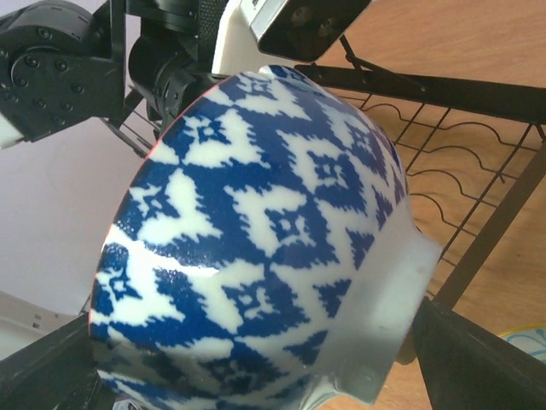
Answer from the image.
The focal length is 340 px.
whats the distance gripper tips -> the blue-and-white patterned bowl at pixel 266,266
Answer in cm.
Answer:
About 4.0cm from the blue-and-white patterned bowl at pixel 266,266.
